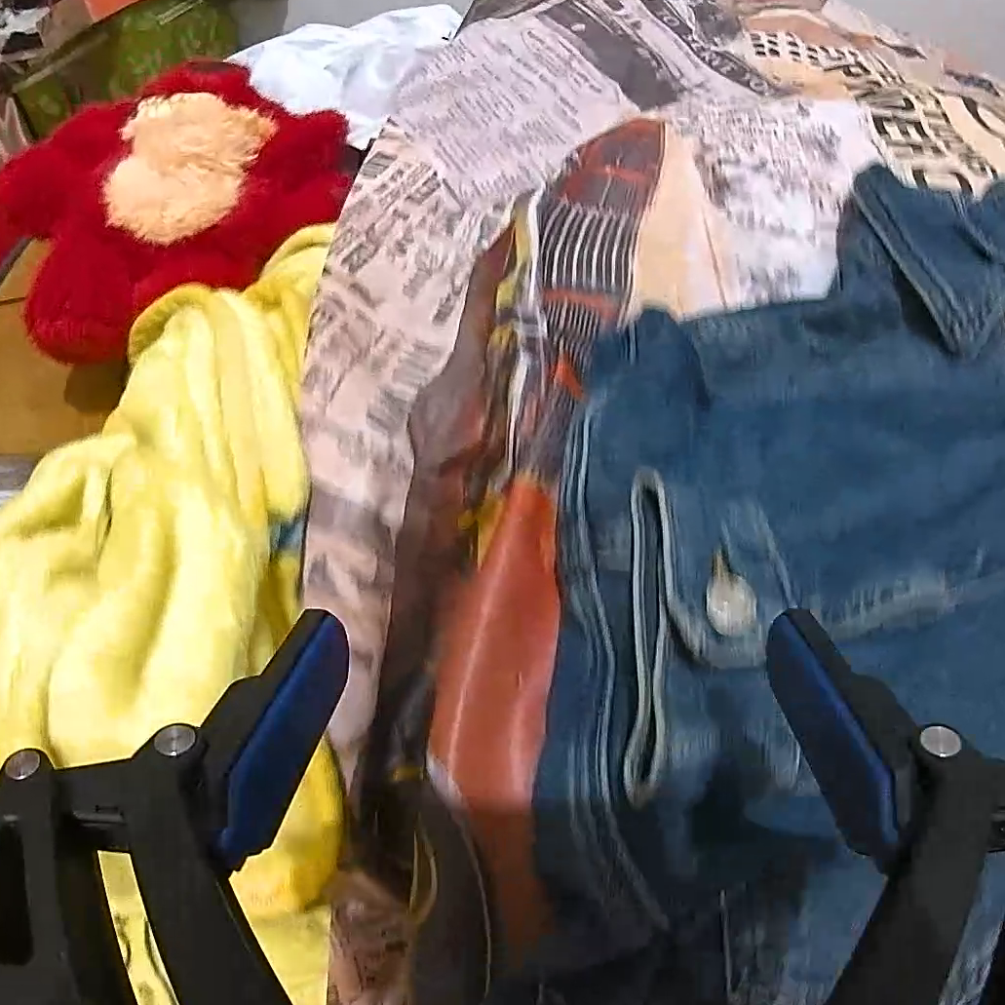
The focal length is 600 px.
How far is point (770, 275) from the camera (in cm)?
28.8
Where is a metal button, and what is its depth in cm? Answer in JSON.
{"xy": [728, 600], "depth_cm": 17.1}
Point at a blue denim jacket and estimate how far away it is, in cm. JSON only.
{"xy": [946, 464], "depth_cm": 20.7}
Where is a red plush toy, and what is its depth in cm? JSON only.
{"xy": [166, 201], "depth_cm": 30.0}
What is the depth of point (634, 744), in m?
0.158
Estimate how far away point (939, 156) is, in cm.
30.1
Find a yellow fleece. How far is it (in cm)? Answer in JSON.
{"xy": [146, 552], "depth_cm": 14.5}
